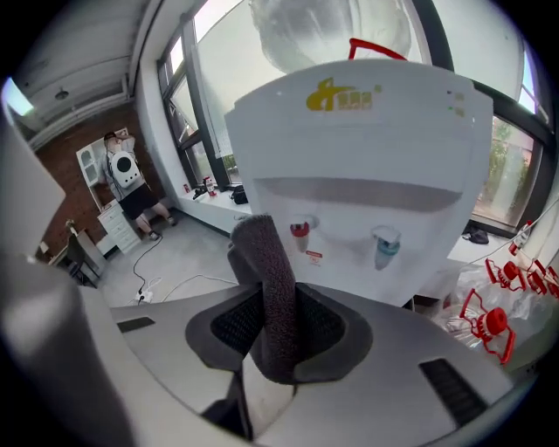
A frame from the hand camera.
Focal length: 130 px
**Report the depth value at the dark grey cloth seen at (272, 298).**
Around 9cm.

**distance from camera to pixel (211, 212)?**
Around 126cm.

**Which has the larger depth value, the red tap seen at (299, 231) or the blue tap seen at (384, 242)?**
The red tap.

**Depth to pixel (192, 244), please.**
Around 139cm.

